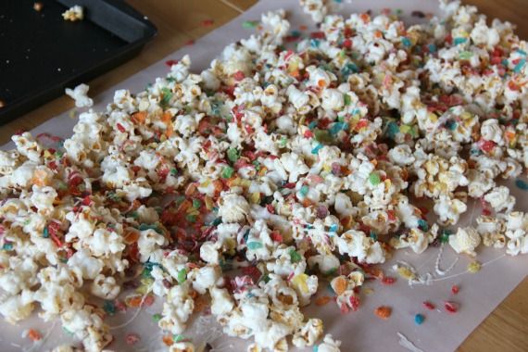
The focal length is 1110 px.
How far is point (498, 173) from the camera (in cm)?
68.2
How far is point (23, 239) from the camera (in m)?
0.60
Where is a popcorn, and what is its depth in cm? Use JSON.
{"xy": [360, 247], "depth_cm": 61.6}
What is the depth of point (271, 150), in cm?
65.8
